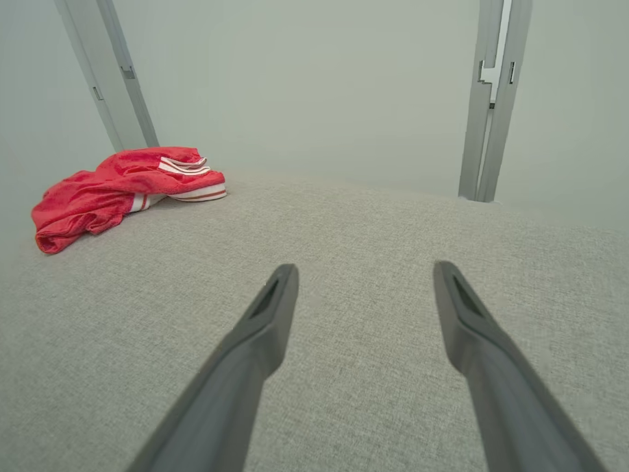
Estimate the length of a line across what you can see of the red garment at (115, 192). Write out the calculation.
Real size: about 23.8 cm
Edges: (33, 220), (205, 163)
Size in pixels = sqrt((205 - 33)^2 + (220 - 163)^2) = 181 px
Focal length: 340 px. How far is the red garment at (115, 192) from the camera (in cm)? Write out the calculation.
Distance from the camera = focal length * real size / size in pixels = 340 * 23.8 / 181 = 44.7 cm
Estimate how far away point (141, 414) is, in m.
0.207
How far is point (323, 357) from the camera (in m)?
0.225
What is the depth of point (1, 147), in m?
0.772
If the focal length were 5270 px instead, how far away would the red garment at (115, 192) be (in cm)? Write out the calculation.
Distance from the camera = focal length * real size / size in pixels = 5270 * 23.8 / 181 = 693.0 cm
